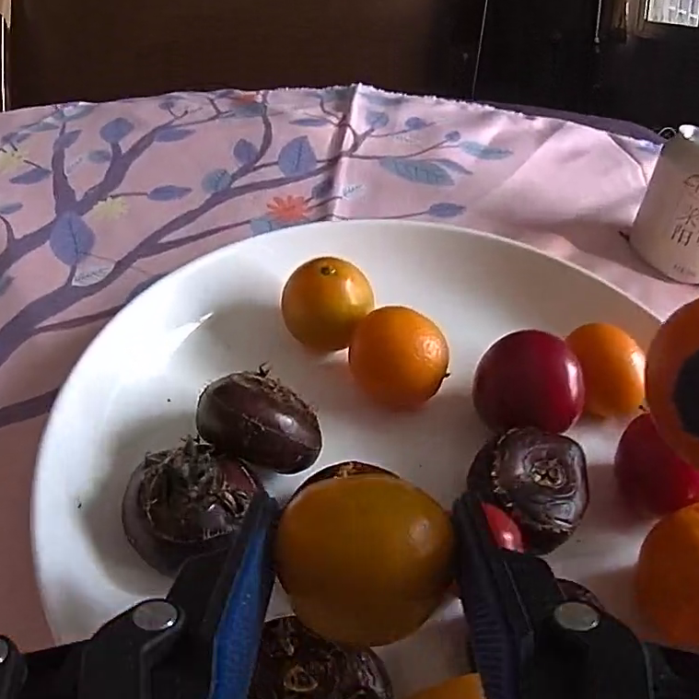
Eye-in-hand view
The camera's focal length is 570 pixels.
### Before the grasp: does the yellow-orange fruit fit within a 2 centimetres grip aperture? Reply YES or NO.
NO

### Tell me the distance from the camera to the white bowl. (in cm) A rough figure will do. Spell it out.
twenty centimetres

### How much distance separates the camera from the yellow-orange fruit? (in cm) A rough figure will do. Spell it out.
ten centimetres

